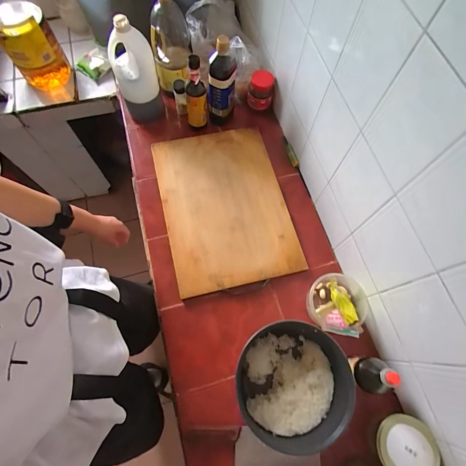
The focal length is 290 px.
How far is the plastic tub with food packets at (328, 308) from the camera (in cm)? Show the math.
Edges: (338, 273), (338, 334)
True span ≈ 14.9 cm
Span in the image = 334 − 273 = 61 px
Depth = focal length × true span / span in the image = 290 × 14.9 / 61 = 70.8 cm
